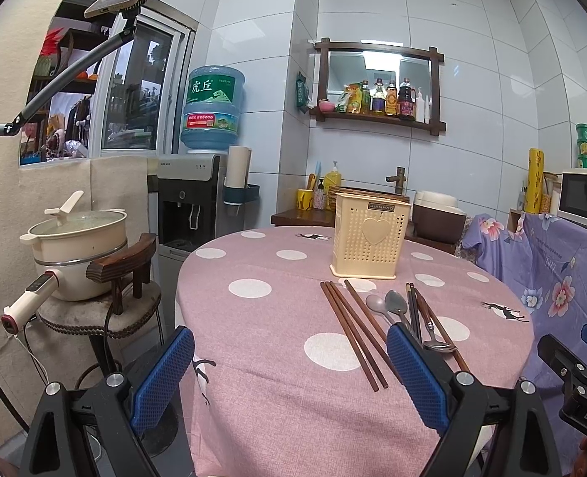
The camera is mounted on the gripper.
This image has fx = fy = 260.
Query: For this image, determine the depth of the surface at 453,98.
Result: Approx. 109.1 cm
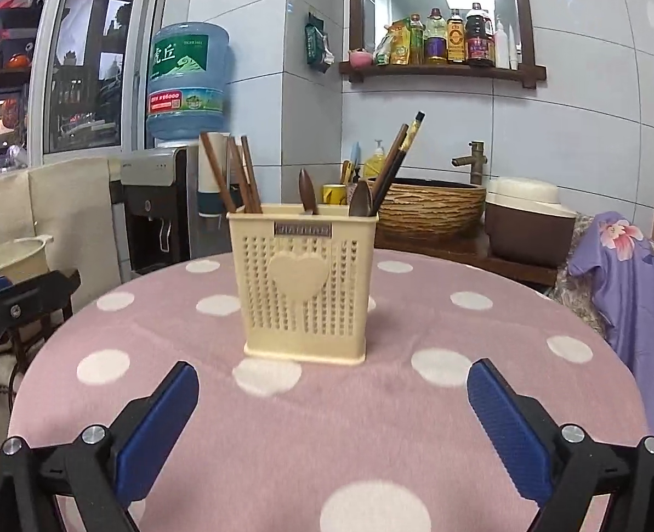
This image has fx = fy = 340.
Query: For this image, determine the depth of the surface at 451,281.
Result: Approx. 57.7 cm
